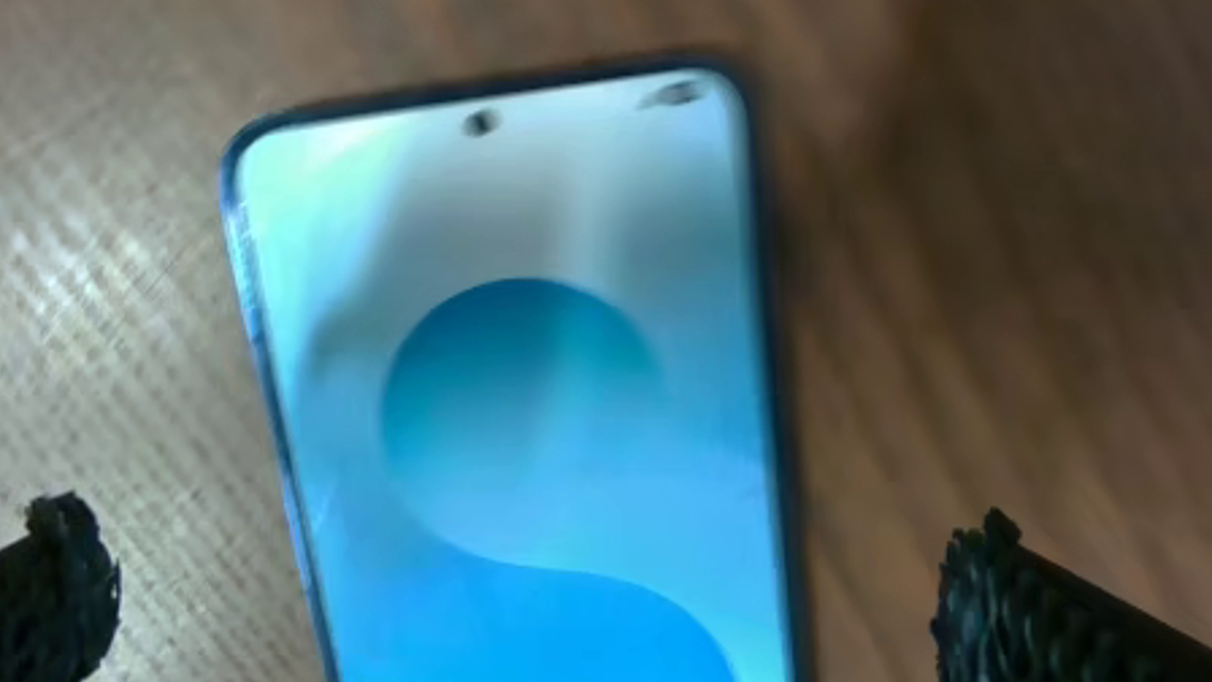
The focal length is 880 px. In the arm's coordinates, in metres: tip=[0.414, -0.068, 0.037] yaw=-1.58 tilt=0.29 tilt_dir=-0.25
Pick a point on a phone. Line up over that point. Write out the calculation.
Phone: pixel (501, 261)
Spot straight below the gripper: (499, 453)
Error right in the image ≈ 0.001 m
Error up in the image ≈ 0.029 m
Image right, in the arm's axes = (cos(yaw), sin(yaw)) = (cos(-1.58), sin(-1.58)) = (-0.009, -1.000)
Image up, in the arm's axes = (-sin(yaw), cos(yaw)) = (1.000, -0.009)
Move = error right * image right + error up * image up = 0.001 * (-0.009, -1.000) + 0.029 * (1.000, -0.009) = (0.029, -0.001) m
New position = tip + move = (0.414, -0.068) + (0.029, -0.001) = (0.443, -0.069) m
Distance to move = sqrt(0.029^2 + (-0.001)^2) = 0.029 m
Lined up before moving (within 0.02 m)? 0.029 >= 0.02, so no
